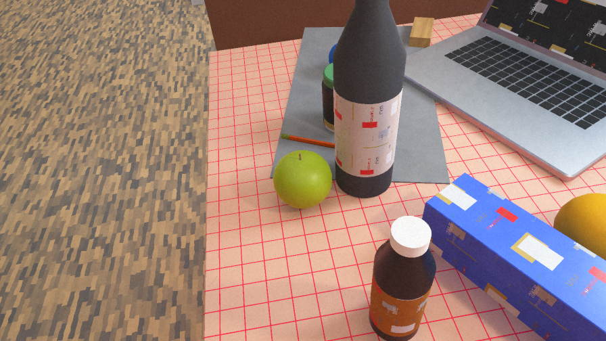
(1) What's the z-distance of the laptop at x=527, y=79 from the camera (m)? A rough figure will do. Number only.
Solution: 0.66
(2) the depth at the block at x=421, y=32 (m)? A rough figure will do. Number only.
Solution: 0.78
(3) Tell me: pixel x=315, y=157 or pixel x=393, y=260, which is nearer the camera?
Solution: pixel x=393, y=260
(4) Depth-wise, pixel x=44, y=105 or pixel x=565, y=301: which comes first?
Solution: pixel x=565, y=301
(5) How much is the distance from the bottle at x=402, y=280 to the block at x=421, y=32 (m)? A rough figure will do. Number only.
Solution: 0.60
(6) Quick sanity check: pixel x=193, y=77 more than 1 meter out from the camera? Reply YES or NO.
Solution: YES
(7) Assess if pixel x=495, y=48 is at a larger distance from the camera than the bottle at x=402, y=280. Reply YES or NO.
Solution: YES
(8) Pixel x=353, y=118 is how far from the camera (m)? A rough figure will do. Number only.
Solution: 0.44
